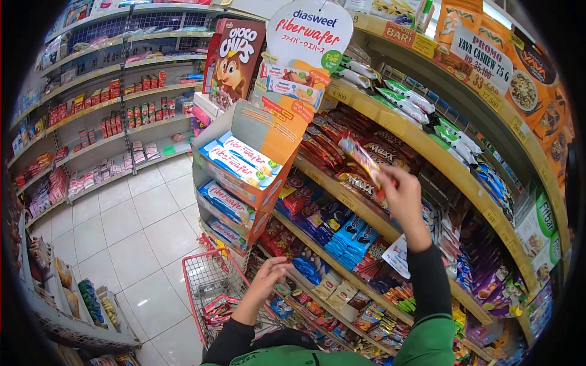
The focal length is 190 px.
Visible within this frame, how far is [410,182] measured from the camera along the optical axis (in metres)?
0.245

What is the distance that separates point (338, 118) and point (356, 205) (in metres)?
0.256

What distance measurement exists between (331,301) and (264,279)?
17.31 inches

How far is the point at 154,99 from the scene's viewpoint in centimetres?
112.0

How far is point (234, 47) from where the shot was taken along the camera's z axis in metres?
0.338

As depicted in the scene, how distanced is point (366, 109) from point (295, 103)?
141mm

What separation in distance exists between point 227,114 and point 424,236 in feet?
1.281

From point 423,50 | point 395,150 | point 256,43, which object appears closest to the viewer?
point 423,50

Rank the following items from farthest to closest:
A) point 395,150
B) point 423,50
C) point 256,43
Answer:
point 395,150
point 256,43
point 423,50

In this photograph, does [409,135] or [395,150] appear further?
[395,150]

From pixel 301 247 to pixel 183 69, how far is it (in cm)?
180.5

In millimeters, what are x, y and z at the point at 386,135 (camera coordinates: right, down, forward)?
(253, -135, 449)

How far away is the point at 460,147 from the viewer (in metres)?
0.234

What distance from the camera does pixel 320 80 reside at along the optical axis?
23.7cm

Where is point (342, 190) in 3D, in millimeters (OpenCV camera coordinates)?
(115, 11, 423)

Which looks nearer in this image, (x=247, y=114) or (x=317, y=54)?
(x=317, y=54)

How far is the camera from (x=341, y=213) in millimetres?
554

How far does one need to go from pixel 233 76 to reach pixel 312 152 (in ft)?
0.873

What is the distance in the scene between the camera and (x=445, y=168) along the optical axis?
26.1 cm

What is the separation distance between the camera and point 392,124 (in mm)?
297

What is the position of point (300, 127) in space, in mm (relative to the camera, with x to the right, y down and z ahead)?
(12, -92, 291)

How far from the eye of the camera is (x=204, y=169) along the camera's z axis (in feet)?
0.950
